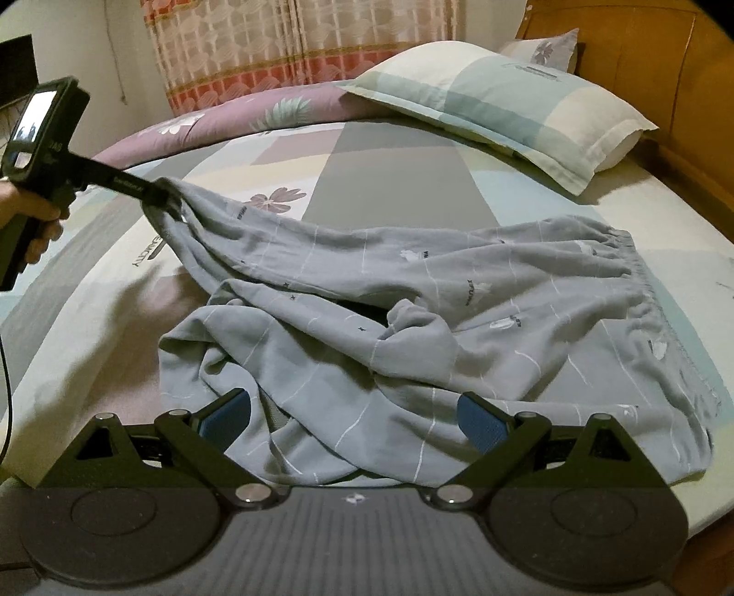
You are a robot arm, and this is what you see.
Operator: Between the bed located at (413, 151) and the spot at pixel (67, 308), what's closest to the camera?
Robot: spot at pixel (67, 308)
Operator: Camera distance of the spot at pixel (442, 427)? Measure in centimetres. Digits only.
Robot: 16.9
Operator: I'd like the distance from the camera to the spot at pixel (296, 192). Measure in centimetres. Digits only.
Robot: 49.2
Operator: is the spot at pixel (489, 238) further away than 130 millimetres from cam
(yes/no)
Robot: yes
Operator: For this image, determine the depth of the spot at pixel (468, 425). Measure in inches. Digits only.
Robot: 4.6
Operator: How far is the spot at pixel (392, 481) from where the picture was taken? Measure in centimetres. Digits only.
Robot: 16.8
